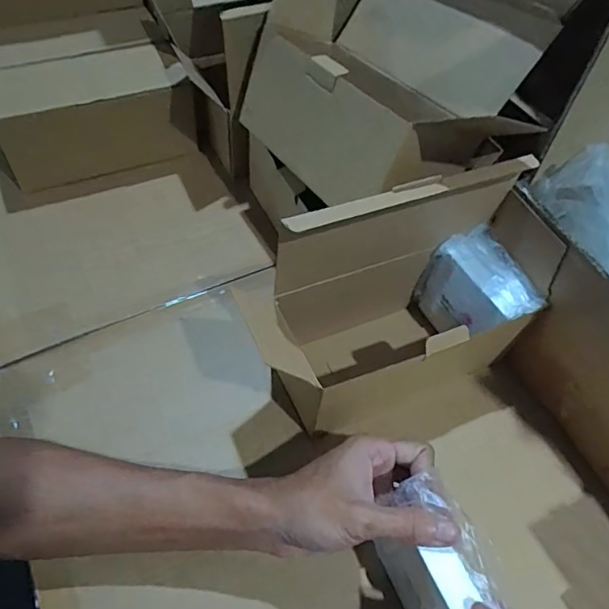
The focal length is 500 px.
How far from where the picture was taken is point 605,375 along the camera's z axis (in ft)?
1.332

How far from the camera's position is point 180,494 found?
1.103ft

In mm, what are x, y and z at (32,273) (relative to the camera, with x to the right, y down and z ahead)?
(-276, -31, 501)

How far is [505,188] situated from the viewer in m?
0.414

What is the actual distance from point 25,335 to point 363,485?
0.343 metres

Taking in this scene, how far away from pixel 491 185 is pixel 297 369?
0.213 meters

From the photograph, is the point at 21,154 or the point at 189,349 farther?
the point at 21,154

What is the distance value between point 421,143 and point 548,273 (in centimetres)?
15.6

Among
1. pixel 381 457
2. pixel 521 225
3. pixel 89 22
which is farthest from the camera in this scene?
pixel 89 22

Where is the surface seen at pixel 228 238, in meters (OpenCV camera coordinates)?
(-0.086, -0.075, 0.564)

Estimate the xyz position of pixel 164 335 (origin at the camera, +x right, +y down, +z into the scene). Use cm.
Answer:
(-13.6, 3.1, 48.4)

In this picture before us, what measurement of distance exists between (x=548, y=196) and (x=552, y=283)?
7.1 centimetres

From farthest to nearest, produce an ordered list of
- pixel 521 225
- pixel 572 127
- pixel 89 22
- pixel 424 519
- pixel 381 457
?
1. pixel 89 22
2. pixel 521 225
3. pixel 572 127
4. pixel 381 457
5. pixel 424 519

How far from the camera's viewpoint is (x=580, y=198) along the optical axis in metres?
0.401

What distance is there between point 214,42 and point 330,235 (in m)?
0.335

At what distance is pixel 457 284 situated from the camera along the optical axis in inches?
18.06

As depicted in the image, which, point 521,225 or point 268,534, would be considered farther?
point 521,225

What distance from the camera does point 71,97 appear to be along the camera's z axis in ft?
1.702

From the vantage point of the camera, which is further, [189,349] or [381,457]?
[189,349]

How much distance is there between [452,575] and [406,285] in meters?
0.257

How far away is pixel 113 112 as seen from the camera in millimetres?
558

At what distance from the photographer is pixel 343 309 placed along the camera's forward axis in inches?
18.52

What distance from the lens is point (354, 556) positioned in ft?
1.246
